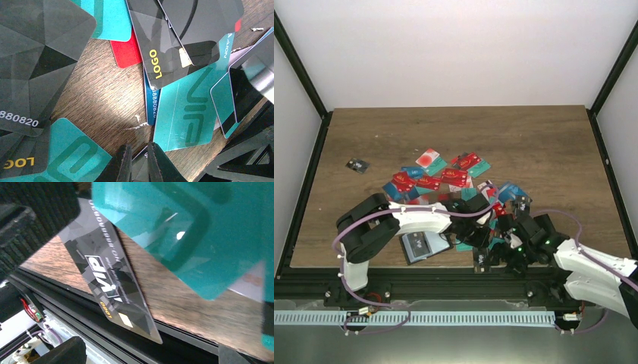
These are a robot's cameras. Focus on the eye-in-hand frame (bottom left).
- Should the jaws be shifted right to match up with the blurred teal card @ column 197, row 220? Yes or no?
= Yes
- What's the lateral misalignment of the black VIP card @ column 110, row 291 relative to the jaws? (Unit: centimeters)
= left: 2.5
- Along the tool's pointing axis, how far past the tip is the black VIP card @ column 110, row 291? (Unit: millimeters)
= 23
